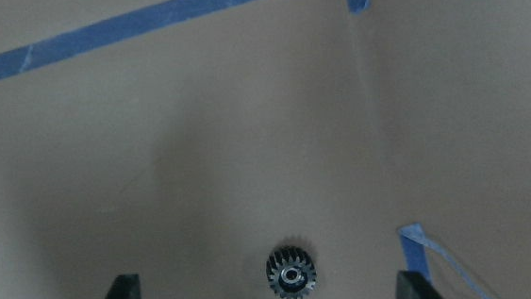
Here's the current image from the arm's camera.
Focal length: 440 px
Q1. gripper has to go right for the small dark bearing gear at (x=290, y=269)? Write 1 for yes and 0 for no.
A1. 1

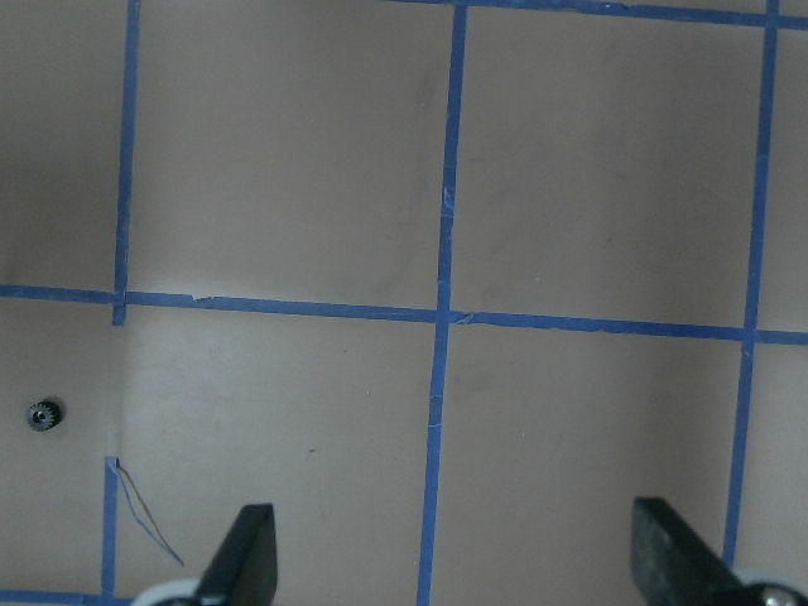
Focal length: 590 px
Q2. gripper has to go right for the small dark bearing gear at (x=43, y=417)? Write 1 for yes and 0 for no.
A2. 0

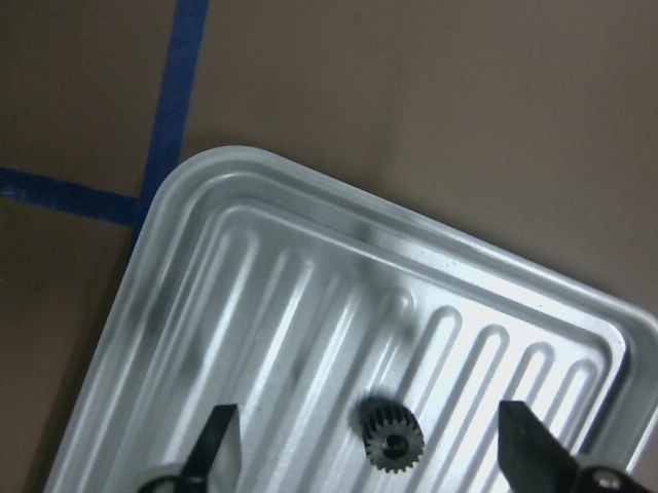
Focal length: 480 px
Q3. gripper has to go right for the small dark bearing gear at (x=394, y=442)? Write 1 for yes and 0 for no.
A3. 1

